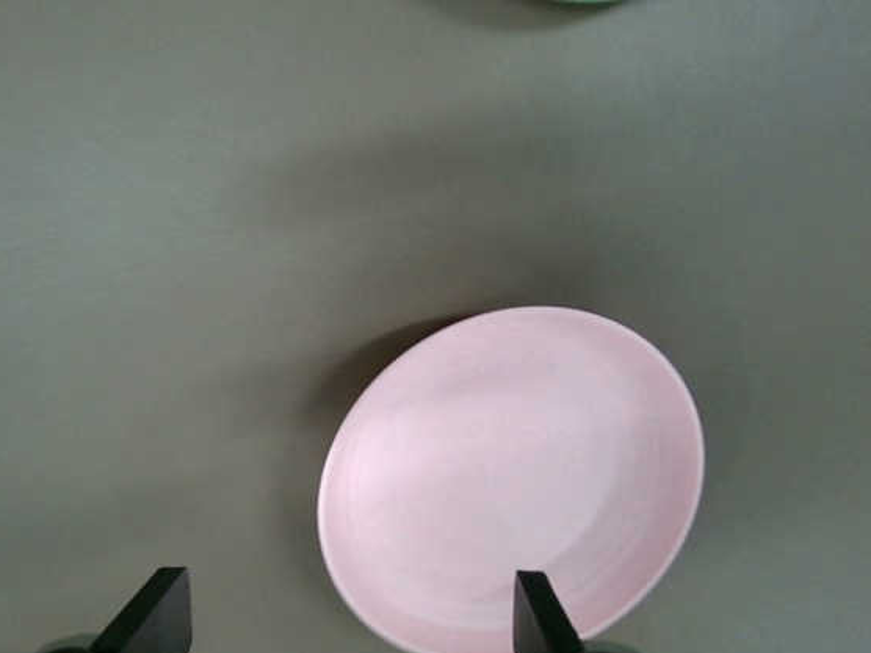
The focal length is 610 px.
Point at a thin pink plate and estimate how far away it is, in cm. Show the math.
Position in the image: (531, 439)
Edges: (322, 546), (698, 421)
Size in pixels = √((698 - 322)² + (546 - 421)²) = 396 px
Physical size ≈ 19.6 cm
Depth = focal length × physical size / size in pixels = 610 × 19.6 / 396 = 30.2 cm
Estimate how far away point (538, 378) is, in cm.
30.6
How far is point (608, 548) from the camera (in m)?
0.339
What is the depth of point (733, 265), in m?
0.310
